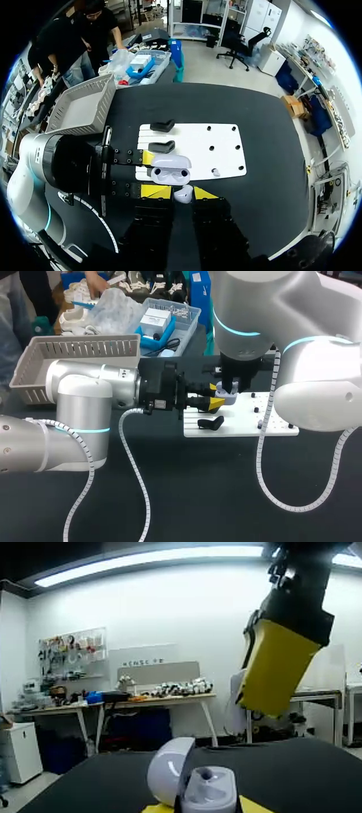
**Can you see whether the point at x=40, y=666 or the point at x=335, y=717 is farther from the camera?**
The point at x=40, y=666.

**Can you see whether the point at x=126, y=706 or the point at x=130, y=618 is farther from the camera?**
The point at x=130, y=618.

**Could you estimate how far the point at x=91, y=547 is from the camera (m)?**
2.85 m.

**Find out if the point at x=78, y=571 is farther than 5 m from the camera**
No.

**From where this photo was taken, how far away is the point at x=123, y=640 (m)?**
3.21 m.

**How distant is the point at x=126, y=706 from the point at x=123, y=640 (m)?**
0.92 m.

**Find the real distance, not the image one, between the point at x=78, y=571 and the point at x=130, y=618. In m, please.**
0.96 m.

